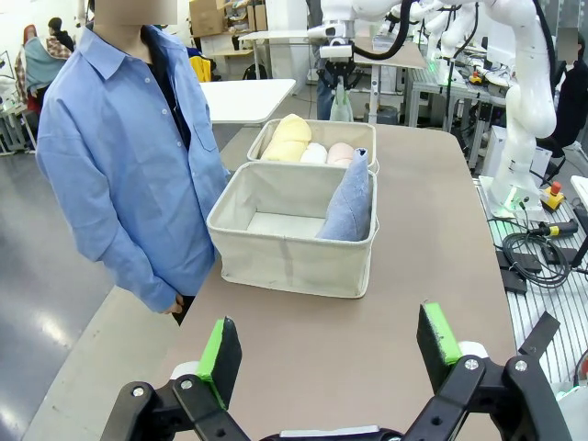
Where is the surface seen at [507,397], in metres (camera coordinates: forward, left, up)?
(0.078, -0.066, -0.053)

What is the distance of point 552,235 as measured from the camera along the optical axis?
0.836 metres

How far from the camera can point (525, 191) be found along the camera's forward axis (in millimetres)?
910

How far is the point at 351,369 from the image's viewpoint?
47.9cm

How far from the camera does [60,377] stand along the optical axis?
1271 mm

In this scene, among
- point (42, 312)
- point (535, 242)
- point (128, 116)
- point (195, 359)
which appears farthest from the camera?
point (42, 312)

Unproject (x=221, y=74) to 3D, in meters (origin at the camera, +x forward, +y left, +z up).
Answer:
(4.052, 0.943, 1.994)

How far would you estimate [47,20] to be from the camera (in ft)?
8.562

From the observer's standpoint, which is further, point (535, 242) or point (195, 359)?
point (535, 242)

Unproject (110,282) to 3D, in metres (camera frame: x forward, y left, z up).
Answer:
(1.782, 1.097, -0.346)

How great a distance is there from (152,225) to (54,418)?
4.221 feet

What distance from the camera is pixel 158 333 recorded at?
59.06 inches

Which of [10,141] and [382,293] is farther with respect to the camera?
[10,141]

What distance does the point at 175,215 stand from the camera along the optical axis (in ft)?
2.385

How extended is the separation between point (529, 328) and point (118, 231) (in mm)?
984

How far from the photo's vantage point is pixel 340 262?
0.529m

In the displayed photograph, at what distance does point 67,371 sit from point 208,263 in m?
1.207

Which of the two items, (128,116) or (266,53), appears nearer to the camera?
(128,116)

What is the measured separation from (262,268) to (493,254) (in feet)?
1.633

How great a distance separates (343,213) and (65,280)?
6.627ft

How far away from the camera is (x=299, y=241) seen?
0.513 metres

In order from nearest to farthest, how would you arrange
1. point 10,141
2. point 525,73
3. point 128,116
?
point 128,116 → point 525,73 → point 10,141

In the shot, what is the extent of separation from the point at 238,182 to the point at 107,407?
1267 mm
